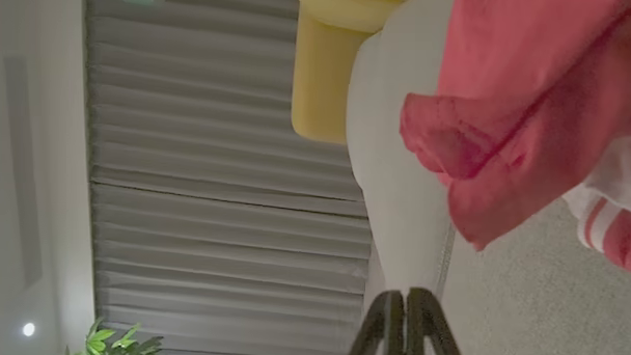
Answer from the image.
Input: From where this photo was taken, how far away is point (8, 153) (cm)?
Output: About 347.4 cm.
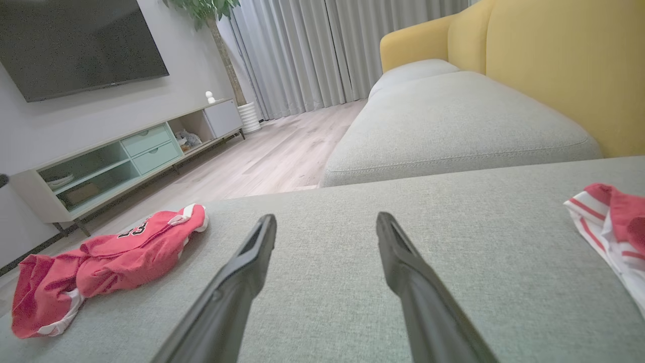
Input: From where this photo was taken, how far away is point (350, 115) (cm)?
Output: About 267.8 cm.
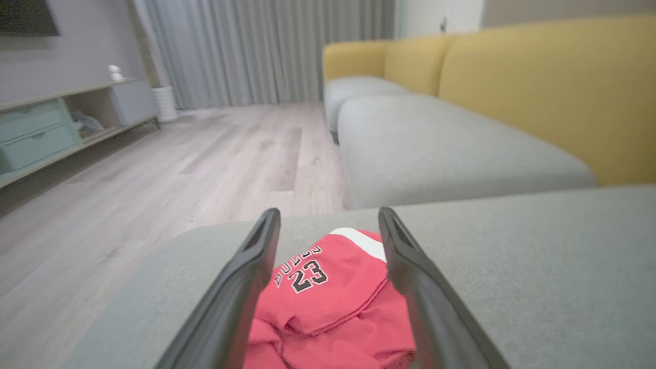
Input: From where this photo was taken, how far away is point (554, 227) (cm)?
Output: About 33.1 cm.
